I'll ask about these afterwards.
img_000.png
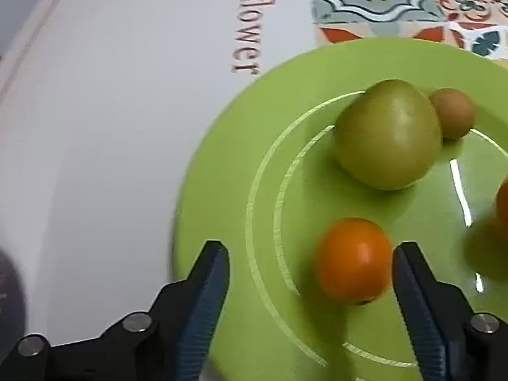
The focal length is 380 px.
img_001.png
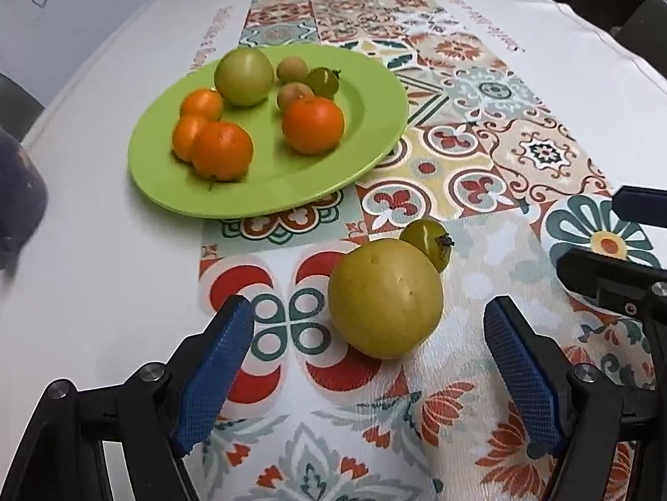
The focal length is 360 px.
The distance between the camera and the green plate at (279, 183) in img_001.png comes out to 21.2 cm.
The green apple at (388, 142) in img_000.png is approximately 5.1 cm in width.
